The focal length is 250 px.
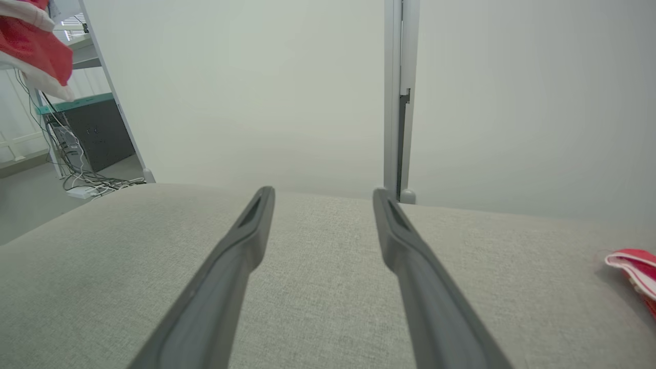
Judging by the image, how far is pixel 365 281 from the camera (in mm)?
249

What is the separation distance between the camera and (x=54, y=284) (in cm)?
28.7

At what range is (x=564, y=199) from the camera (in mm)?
540

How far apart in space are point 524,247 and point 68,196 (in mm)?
2169

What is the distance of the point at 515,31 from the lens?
44.7 cm

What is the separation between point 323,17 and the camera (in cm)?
55.4

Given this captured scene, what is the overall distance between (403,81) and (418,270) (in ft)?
1.872

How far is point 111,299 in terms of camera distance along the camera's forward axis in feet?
0.844

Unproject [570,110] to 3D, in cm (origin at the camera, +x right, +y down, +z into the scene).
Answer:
(47.5, -13.7, 46.8)

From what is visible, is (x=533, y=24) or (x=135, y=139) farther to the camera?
(x=135, y=139)

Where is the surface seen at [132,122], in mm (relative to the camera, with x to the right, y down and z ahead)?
(-734, -225, 934)

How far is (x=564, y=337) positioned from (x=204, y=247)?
1.214 feet

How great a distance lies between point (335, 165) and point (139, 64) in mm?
717

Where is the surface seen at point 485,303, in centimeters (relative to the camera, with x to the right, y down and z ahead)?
(14.0, 10.7, 21.7)

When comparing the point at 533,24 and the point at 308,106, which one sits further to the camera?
the point at 308,106

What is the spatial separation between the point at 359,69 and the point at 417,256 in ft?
1.898

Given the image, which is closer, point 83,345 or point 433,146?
point 83,345

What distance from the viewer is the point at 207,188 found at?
20.57 inches

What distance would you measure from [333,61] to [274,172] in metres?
0.377

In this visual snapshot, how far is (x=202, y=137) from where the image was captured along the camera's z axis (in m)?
0.843

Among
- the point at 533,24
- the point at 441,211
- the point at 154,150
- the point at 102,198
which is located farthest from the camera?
the point at 154,150

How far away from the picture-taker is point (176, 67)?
2.470 ft

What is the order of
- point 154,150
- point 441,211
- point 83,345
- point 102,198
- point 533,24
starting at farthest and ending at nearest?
point 154,150
point 102,198
point 533,24
point 441,211
point 83,345
